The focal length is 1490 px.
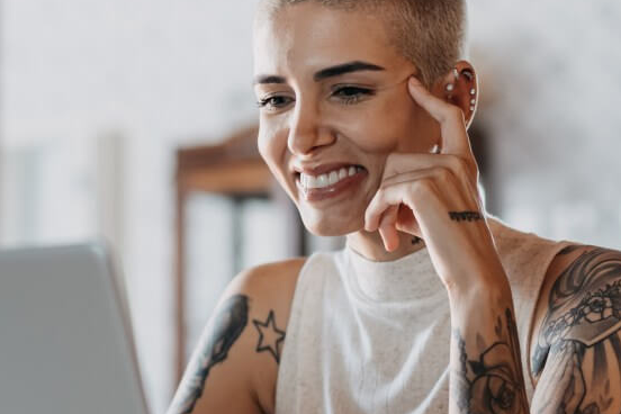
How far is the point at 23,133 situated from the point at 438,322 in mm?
5167

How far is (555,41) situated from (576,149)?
1.28 feet

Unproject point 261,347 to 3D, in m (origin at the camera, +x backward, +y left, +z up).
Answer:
(-1.60, 0.05, -0.15)

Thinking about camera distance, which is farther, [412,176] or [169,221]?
[169,221]

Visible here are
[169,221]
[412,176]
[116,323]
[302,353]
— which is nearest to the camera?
[116,323]

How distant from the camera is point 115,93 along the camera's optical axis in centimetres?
620

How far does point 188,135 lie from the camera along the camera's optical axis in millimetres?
5943

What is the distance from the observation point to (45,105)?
6.41m

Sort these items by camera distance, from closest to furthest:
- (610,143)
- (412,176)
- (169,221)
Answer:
1. (412,176)
2. (610,143)
3. (169,221)

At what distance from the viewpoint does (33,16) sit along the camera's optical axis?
6.50 metres

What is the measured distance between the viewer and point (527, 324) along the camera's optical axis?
145 cm

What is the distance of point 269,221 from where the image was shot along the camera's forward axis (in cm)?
530

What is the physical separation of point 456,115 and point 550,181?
3.80 metres

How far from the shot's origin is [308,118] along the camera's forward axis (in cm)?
143

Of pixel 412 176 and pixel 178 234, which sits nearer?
pixel 412 176

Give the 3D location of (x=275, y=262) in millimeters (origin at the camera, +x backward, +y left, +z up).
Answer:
(-1687, 40, -63)

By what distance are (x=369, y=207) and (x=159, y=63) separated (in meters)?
4.81

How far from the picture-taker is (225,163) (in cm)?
534

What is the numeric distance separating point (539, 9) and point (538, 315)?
12.9 ft

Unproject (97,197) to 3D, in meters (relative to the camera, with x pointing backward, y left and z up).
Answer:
(-6.17, 0.89, 0.04)

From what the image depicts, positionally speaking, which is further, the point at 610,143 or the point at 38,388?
the point at 610,143

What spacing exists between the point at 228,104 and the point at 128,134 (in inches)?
21.2

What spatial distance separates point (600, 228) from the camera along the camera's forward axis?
505cm
